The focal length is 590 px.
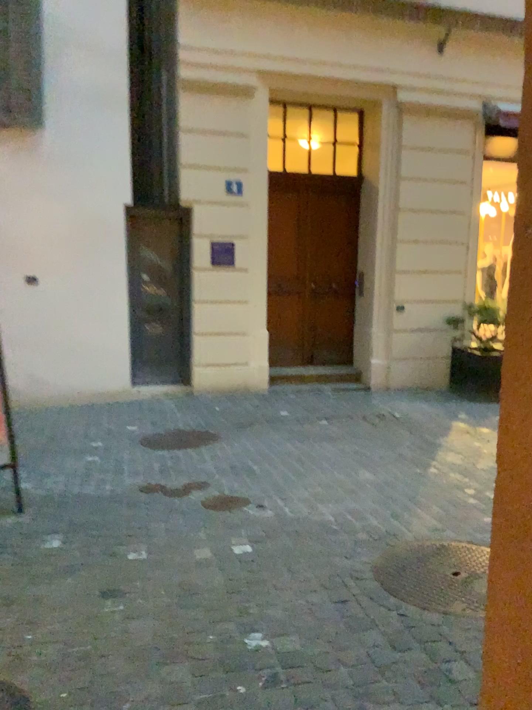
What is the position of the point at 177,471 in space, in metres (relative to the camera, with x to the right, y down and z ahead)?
(-0.61, 0.87, 4.10)

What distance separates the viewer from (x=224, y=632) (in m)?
2.14

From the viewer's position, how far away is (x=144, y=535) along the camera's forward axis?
9.93ft

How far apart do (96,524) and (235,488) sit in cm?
91

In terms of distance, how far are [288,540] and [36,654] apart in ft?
4.20

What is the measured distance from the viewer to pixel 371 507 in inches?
132

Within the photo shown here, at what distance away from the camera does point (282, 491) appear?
367cm

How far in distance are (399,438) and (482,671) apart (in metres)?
4.01

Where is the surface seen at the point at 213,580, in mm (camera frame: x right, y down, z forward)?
(-223, 1004, 2541)

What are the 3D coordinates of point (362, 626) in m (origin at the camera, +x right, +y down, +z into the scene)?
(0.36, 1.03, 2.17)

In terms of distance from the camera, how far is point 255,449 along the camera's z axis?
181 inches

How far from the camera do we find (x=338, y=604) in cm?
233

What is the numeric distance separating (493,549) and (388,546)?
1.98m

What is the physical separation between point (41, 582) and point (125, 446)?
223cm

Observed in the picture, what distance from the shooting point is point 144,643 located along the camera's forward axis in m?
2.08

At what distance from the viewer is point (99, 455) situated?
14.9 ft

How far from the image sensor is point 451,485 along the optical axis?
12.2 feet
